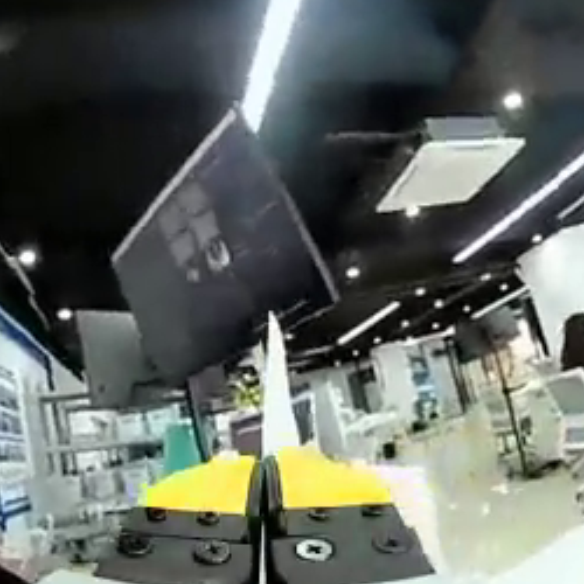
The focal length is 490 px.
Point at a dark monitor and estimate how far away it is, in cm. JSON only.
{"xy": [220, 255], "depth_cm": 87.8}
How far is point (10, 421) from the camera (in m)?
3.521
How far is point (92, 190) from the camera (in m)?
3.299
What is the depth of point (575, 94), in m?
3.172
